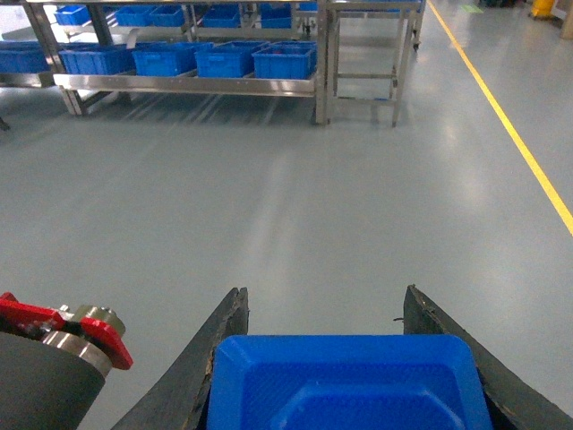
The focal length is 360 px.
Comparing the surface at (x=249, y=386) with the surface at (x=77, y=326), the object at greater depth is the surface at (x=77, y=326).
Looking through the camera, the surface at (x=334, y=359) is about 6 centimetres away.
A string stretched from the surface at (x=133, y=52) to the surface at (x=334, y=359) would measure 289 centimetres.
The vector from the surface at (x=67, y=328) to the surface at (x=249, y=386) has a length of 46 centimetres.
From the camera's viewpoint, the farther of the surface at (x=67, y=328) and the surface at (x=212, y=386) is the surface at (x=67, y=328).
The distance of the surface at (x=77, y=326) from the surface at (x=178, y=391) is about 45 centimetres.
